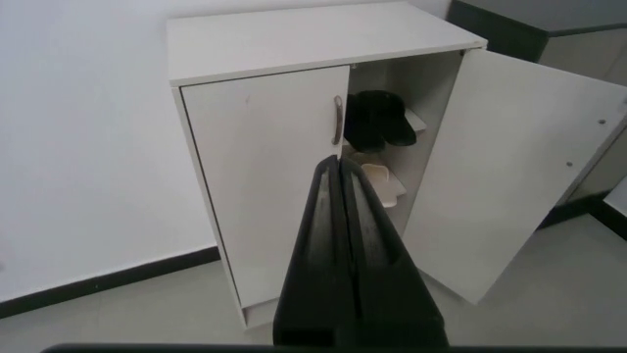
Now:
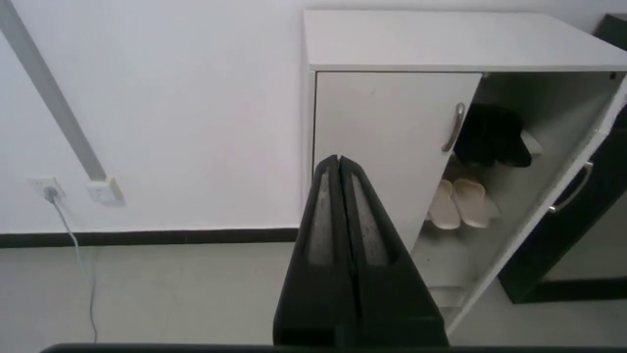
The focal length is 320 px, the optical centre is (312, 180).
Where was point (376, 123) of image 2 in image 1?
[259, 128]
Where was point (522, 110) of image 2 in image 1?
[403, 91]
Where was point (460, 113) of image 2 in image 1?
[340, 105]
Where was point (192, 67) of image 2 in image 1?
[49, 96]
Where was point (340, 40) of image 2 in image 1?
[205, 49]
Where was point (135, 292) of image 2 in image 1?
out of view
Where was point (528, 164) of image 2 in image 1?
[415, 141]
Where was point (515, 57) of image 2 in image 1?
[377, 46]
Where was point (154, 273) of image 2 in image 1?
[62, 335]
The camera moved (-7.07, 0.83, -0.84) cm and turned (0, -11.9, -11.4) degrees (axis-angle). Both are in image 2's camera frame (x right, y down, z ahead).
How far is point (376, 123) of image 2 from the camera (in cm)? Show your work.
In image 1: (259, 128)
Lens distortion: small
Without the rotation = (259, 128) rotated by (0, 11.9, 11.4) degrees = (337, 126)
Disparity in x = 337 - 376 = -39 px
Pixels from centre = 337 - 312 = 25 px
Depth = (focal length × move right - pixels from centre × move ahead) / disparity = (320 × (-7.07) - 25 × (-0.84)) / (-39) = (-2262.4 - (-21)) / (-39) = -2241.4 / (-39) = 57.5 cm
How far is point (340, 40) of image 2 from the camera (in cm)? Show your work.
In image 1: (205, 49)
Lens distortion: small
Without the rotation = (205, 49) rotated by (0, 11.9, 11.4) degrees = (301, 42)
Disparity in x = 301 - 340 = -39 px
Pixels from centre = 301 - 312 = -11 px
Depth = (focal length × move right - pixels from centre × move ahead) / disparity = (320 × (-7.07) - (-11) × (-0.84)) / (-39) = (-2262.4 - 9.24) / (-39) = -2271.64 / (-39) = 58.2 cm
